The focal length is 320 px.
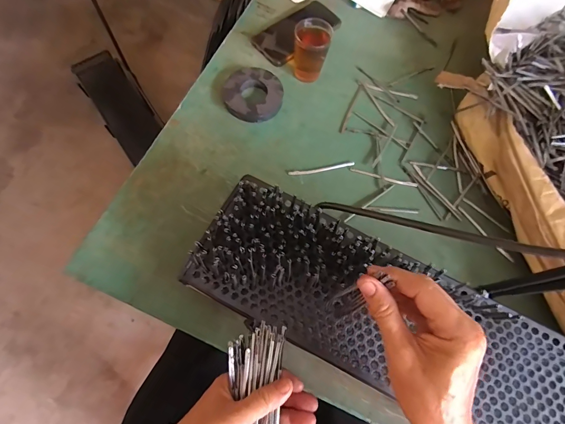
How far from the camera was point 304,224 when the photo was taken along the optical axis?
0.33m

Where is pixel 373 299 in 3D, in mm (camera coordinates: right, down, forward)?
(70, 67, 246)

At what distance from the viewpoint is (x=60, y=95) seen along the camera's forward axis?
3.864 feet

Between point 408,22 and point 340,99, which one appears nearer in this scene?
point 340,99

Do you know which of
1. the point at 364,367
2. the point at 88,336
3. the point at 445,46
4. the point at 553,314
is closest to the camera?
the point at 364,367

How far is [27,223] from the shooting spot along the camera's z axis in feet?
3.67

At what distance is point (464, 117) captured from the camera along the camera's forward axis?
517 mm

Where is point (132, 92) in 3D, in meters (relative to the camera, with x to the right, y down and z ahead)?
(-0.588, -0.468, 1.250)

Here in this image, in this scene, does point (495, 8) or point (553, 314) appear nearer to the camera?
point (553, 314)

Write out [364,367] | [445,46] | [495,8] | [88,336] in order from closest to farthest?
[364,367] → [495,8] → [445,46] → [88,336]

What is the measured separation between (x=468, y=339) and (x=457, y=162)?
375 mm

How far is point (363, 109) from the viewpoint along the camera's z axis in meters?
0.54

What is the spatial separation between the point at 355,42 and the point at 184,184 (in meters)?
0.41

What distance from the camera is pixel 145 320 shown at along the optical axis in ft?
3.21

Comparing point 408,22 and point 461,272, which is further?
point 408,22

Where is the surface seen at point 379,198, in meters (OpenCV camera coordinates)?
(0.146, -0.021, 0.480)

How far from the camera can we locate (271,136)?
513 mm

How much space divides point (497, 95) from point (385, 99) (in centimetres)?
16.1

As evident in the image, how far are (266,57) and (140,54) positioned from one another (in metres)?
0.98

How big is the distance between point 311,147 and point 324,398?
1.152ft

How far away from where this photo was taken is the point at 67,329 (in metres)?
0.96

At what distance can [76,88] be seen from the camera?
3.862ft

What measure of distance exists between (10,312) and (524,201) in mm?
1328
